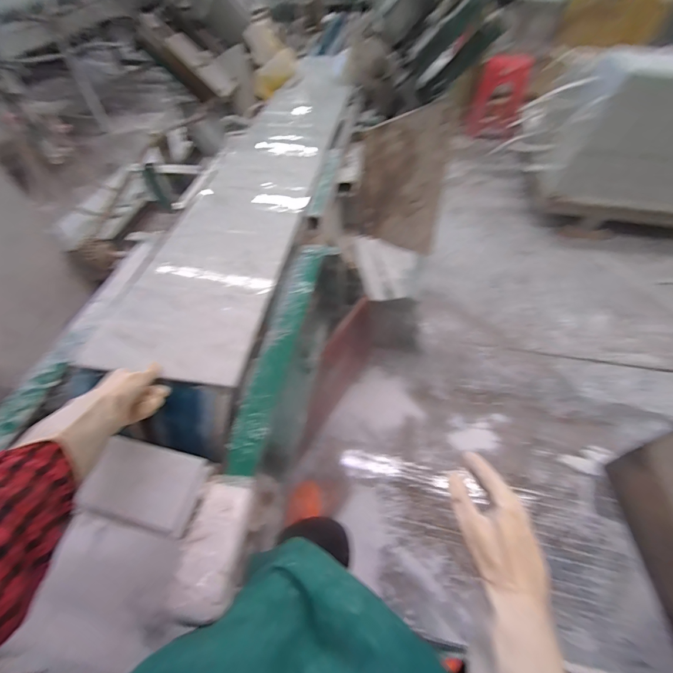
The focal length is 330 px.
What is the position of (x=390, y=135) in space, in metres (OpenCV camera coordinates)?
(0.188, -0.696, 1.146)

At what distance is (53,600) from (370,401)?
114.6cm

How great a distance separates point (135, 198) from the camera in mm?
1966

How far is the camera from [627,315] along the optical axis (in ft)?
4.89

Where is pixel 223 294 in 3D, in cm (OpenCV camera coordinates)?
(-23.0, -8.5, 67.4)

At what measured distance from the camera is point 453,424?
1261mm

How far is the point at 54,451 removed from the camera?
346 mm

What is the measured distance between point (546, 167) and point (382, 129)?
1109mm

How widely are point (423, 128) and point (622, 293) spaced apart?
1215 millimetres

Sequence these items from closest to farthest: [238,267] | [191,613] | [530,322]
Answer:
[191,613]
[238,267]
[530,322]

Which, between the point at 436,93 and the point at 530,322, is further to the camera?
the point at 530,322

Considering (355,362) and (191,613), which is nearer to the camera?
(191,613)

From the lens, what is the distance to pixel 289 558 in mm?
483

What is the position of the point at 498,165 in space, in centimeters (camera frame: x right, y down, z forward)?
(108.6, -114.1, 221.4)

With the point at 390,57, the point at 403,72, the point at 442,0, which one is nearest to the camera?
the point at 442,0

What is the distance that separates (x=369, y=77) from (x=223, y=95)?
0.57 metres

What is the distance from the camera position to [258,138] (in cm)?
121.0

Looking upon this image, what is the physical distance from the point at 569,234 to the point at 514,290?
1.936 feet

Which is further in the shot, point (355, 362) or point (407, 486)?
point (355, 362)

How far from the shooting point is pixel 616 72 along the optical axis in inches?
54.49

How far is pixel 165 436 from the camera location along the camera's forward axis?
0.57 m

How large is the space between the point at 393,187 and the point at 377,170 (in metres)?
0.10

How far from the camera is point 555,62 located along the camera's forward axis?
5.875ft
